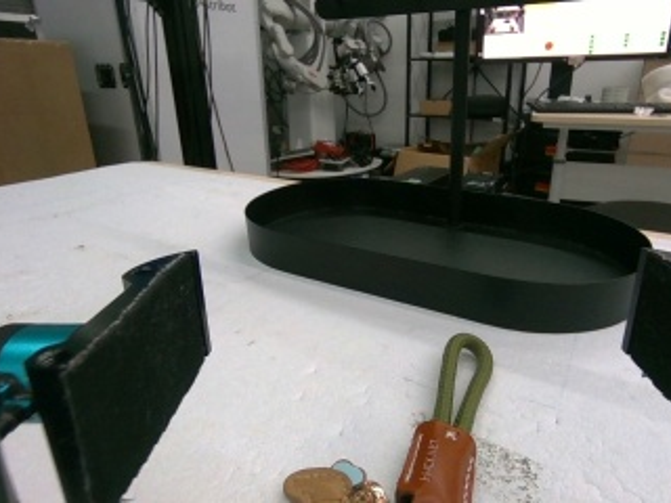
[request] depth from camera for the spot at pixel <91, 74>
[reply] 254 cm
[request] what is distance of the spot at pixel <288, 166> to the camera
[reply] 371 cm
[request] I'd like the distance from the camera to the spot at pixel <30, 133>.
[reply] 208 cm
[request] What's the distance from my viewpoint to the spot at pixel <527, 254>?
[reply] 34 cm
[request] How far away does the spot at pixel <586, 191> sit from the point where this was shot?
[reply] 173 cm
[request] What depth does the camera see the spot at pixel <609, 449> at?
[reply] 17 cm
[request] Guess how far the spot at pixel <32, 321> is from the lens.
[reply] 28 cm
